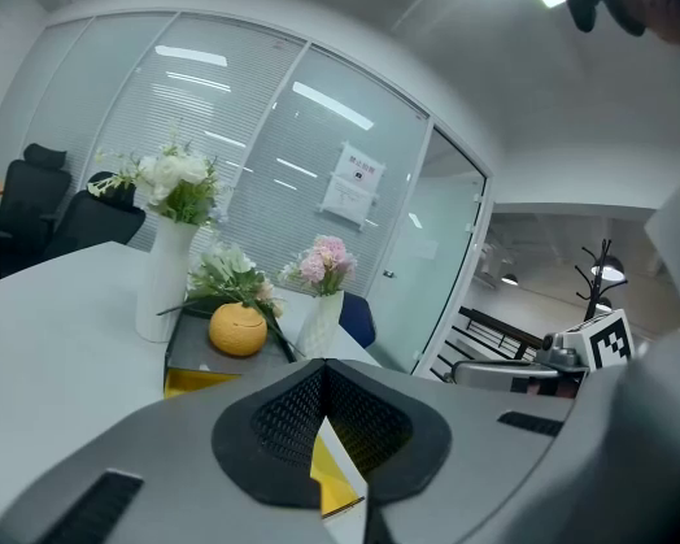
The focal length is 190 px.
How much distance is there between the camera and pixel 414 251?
73.17 inches

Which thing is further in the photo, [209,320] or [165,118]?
[165,118]

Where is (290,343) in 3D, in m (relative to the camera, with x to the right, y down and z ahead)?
(-0.095, 0.139, 0.359)

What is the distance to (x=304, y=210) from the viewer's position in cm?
116.8

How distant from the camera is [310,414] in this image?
8.4 centimetres

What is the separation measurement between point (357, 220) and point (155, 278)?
119.0cm

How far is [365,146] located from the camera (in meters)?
1.202

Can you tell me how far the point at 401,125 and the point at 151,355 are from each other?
1.814 meters

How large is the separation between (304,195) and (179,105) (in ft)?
3.302

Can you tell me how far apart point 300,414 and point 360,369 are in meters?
0.037

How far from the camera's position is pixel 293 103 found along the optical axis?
38.52 inches

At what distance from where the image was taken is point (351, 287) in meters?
1.410

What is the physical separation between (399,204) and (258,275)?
1260mm

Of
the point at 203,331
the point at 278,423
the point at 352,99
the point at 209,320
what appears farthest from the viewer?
the point at 352,99

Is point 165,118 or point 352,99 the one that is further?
point 352,99

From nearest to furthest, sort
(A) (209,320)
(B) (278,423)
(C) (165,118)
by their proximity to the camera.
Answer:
1. (B) (278,423)
2. (A) (209,320)
3. (C) (165,118)

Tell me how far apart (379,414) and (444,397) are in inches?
0.96

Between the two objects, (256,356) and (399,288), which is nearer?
(256,356)

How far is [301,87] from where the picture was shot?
966mm

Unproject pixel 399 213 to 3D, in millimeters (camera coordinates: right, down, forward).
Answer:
(448, -436, 1415)

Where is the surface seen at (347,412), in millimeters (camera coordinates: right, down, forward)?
(4, 67, 83)

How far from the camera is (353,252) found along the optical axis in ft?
4.447

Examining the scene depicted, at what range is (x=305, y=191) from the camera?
1.143 meters
